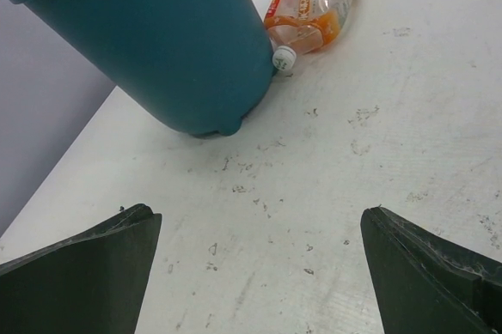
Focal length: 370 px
Is the teal bin near (x=158, y=19) to your left, gripper-wise?
a: No b: Yes
=> b
How far past the fingertips, in the pointing direction, is the teal bin near (x=158, y=19)?
a: 27.7 centimetres b: 13.1 centimetres c: 2.9 centimetres d: 6.2 centimetres
=> a
